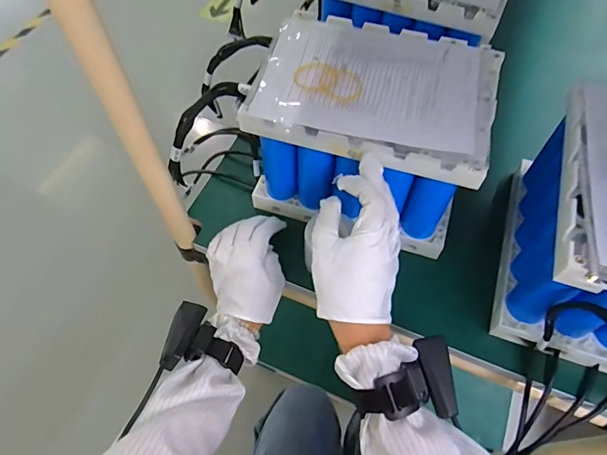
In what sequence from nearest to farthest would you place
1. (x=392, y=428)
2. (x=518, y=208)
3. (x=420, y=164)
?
(x=392, y=428), (x=420, y=164), (x=518, y=208)

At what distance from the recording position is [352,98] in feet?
1.40

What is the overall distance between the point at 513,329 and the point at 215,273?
32.9 cm

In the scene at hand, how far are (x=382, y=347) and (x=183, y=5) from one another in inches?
73.59

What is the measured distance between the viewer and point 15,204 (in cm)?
190.6

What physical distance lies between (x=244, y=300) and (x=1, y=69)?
5.946ft

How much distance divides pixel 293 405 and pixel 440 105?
0.47m

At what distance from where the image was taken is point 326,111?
0.42 metres

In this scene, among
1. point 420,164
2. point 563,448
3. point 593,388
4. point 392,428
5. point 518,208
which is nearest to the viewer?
point 392,428

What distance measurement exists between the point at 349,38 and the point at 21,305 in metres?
2.04

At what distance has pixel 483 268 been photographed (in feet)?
1.71

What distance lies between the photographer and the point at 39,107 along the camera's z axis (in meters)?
1.82

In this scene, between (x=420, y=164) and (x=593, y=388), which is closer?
(x=420, y=164)

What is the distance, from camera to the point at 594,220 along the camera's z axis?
1.136 ft

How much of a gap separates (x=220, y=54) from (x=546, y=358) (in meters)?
0.50

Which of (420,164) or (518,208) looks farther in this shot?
(518,208)

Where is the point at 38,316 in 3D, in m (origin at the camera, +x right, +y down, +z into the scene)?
(-1.217, 0.409, 1.935)

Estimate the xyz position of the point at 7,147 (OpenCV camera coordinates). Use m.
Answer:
(-1.268, -0.341, 1.806)

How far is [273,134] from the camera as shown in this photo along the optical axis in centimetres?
42.1

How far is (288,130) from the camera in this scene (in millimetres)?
413

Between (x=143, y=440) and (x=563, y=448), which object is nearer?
(x=143, y=440)

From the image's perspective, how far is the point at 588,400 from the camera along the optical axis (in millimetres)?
436

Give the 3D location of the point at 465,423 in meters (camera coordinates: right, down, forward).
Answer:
(0.342, 0.413, 0.921)
